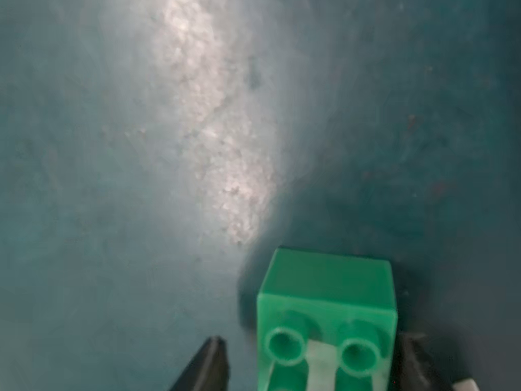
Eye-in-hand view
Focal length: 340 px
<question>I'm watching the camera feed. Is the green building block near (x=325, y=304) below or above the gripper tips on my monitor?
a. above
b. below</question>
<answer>a</answer>
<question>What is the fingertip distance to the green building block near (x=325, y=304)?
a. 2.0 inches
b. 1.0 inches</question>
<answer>b</answer>
